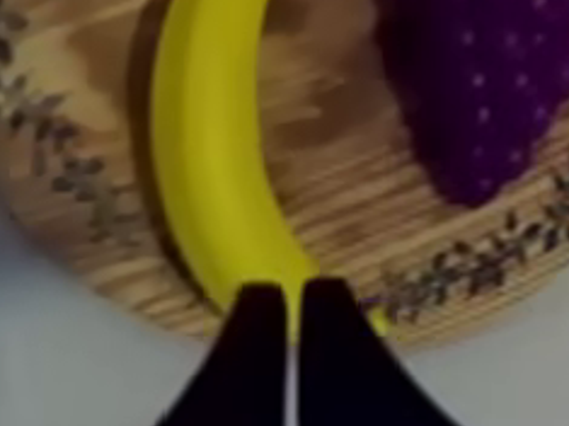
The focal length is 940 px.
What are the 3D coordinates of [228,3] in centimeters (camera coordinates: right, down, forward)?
(-1.8, -6.8, 29.8)

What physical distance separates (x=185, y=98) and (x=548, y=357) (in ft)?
0.681

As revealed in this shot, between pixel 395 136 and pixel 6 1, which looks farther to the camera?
pixel 395 136

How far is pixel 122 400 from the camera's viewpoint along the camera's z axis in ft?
1.121

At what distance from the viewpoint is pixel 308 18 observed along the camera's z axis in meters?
0.344

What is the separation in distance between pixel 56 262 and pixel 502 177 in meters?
0.167

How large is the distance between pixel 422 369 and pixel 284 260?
0.337ft

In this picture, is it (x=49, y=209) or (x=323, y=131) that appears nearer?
(x=49, y=209)

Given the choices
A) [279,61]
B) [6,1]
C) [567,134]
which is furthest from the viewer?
[567,134]

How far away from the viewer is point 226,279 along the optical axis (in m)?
0.307

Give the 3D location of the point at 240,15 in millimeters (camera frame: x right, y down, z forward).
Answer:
(-14, -64, 299)

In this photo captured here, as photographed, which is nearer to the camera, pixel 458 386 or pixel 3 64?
pixel 3 64

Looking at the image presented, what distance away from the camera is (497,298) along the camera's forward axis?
373 millimetres

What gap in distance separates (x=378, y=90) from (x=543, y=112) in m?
0.064

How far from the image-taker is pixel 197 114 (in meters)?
0.295

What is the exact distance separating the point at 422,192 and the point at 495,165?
3.4 centimetres

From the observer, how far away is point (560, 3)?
1.026ft

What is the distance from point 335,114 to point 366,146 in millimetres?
18

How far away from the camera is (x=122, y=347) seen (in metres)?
0.339

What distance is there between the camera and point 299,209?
1.149ft

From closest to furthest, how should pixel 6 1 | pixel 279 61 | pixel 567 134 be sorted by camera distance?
pixel 6 1
pixel 279 61
pixel 567 134

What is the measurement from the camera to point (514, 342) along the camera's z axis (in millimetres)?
393

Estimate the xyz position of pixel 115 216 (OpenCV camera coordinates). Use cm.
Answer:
(-5.9, 0.2, 32.3)
